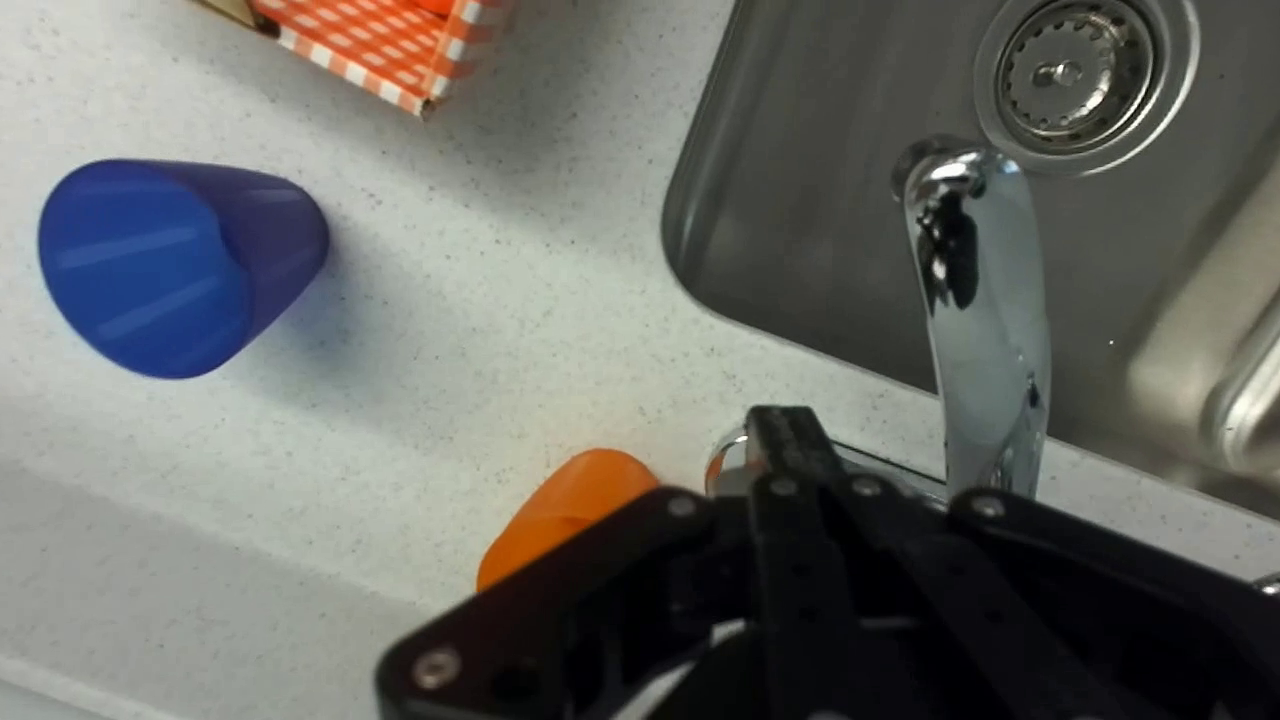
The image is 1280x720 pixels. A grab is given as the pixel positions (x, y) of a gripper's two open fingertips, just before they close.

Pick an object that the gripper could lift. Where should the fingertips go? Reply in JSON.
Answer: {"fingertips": [[177, 137], [278, 351]]}

